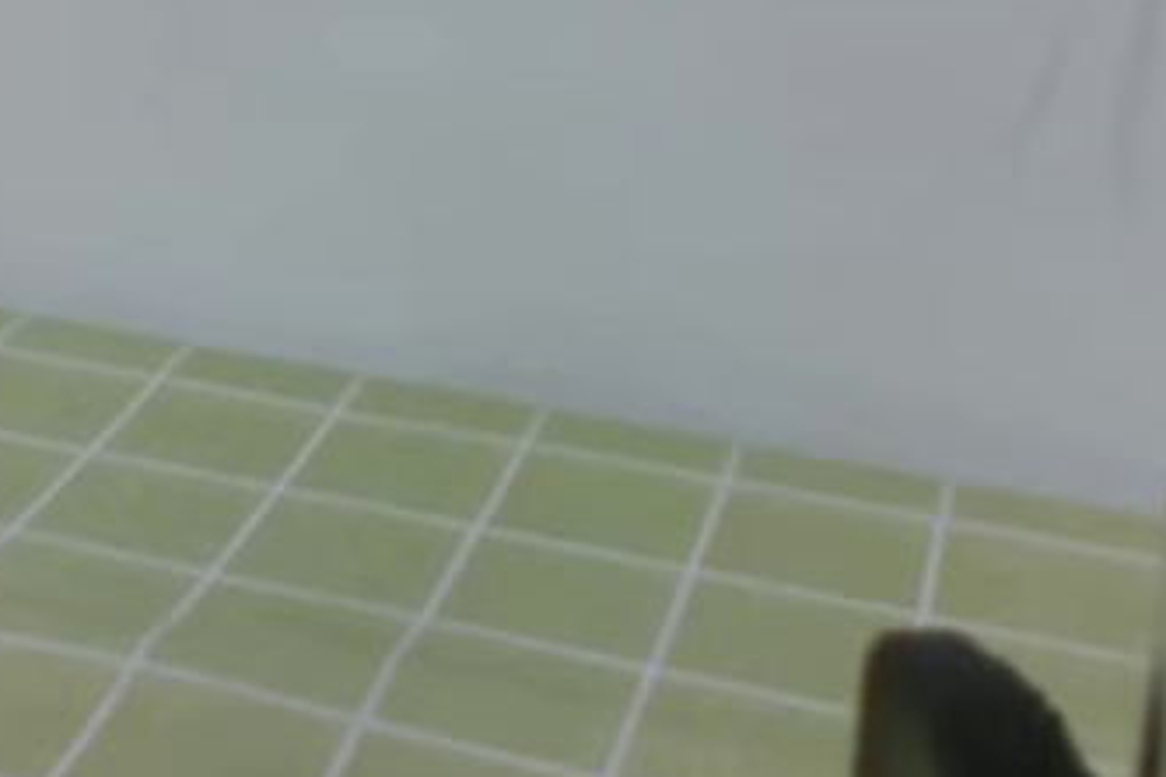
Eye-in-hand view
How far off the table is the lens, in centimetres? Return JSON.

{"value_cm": 24.3}

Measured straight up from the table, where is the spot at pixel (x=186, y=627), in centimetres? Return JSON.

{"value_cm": 0.0}

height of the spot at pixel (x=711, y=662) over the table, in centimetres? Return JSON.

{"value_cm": 0.0}

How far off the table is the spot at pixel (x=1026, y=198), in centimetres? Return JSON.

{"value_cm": 7.0}

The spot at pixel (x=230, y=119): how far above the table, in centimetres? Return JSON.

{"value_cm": 6.2}

